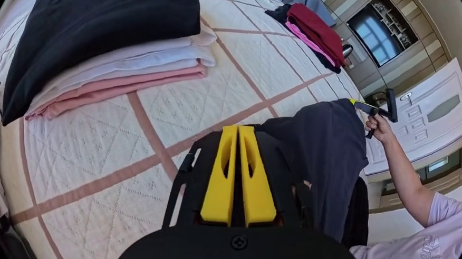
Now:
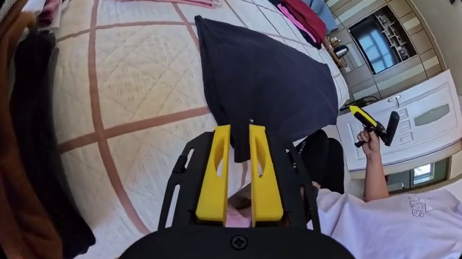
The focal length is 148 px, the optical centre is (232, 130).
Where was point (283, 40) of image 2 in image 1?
[309, 91]
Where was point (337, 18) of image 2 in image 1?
[333, 13]
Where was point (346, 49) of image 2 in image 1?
[351, 48]
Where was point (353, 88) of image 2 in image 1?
[360, 84]
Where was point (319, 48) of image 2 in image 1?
[338, 71]
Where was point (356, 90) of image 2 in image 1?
[363, 86]
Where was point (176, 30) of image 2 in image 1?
[149, 189]
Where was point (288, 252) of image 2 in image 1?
on the gripper
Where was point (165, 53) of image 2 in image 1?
hidden
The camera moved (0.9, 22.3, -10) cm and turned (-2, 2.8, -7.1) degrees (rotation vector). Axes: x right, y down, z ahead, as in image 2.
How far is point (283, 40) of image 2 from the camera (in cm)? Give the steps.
Match in image 1: (309, 91)
Lens distortion: too large to triangulate
Depth ≈ 44.3 cm
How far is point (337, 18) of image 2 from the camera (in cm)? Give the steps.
Match in image 1: (333, 13)
Lens distortion: too large to triangulate
Depth ≈ 235.1 cm
